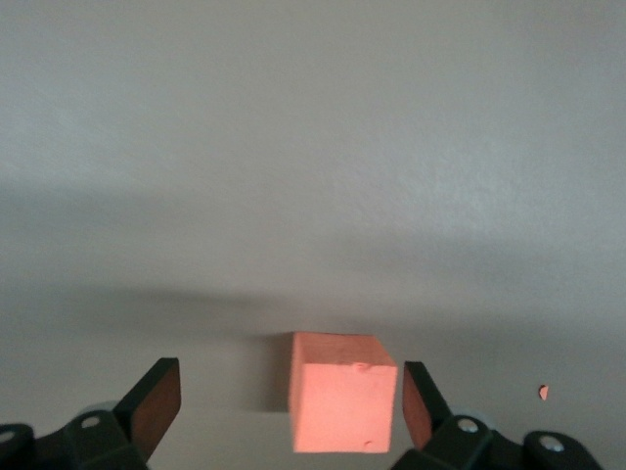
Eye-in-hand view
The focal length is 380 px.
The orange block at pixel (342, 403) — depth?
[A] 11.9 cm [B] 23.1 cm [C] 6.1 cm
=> [B] 23.1 cm
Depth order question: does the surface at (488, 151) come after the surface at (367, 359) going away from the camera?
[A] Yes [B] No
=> [A] Yes
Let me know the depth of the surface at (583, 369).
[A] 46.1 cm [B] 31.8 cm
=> [B] 31.8 cm
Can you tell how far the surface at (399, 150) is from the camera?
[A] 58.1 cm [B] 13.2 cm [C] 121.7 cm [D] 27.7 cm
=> [D] 27.7 cm
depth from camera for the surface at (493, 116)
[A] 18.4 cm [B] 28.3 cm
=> [B] 28.3 cm
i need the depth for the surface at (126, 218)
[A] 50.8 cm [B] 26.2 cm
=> [B] 26.2 cm
